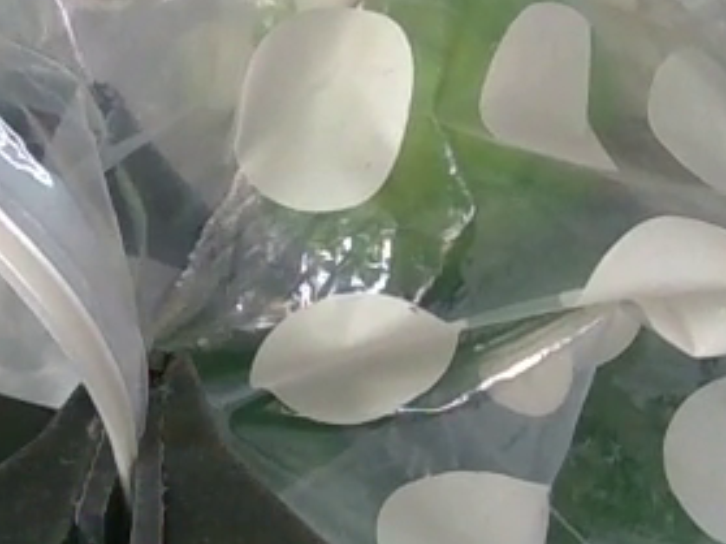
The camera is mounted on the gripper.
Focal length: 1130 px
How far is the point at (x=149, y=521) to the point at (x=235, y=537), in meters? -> 0.007 m
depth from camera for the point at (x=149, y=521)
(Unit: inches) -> 3.4 in
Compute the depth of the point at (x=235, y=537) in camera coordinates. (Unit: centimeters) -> 8.3 cm
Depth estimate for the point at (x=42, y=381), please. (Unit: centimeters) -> 29.7 cm
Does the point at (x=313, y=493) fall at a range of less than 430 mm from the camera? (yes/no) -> yes
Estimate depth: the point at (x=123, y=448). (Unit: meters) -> 0.105 m
